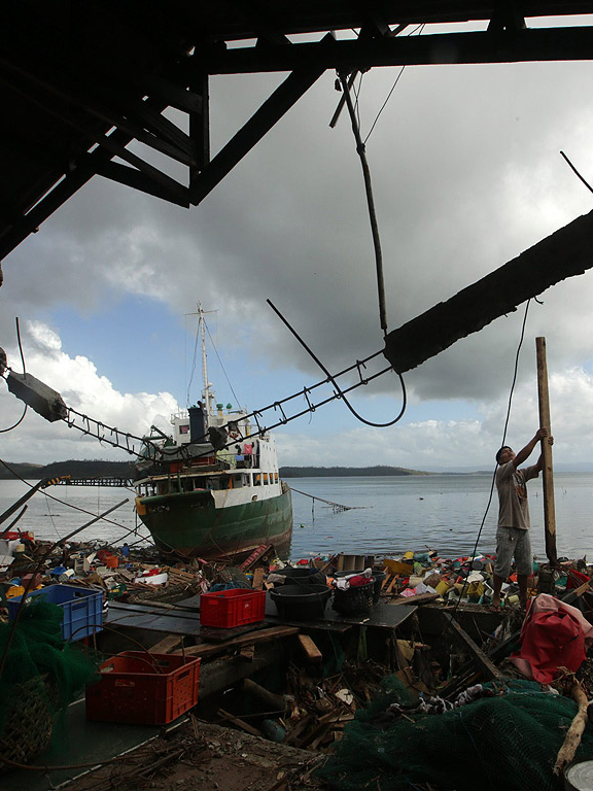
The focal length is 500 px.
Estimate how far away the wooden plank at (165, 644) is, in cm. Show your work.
Edges: (154, 653), (179, 635)
Actual size ~ 33.7 cm
Size in the image = sqrt((179 - 154)**2 + (653 - 635)**2) = 31 px
Depth = focal length * actual size / size in the image = 500 * 33.7 / 31 = 543.5 cm
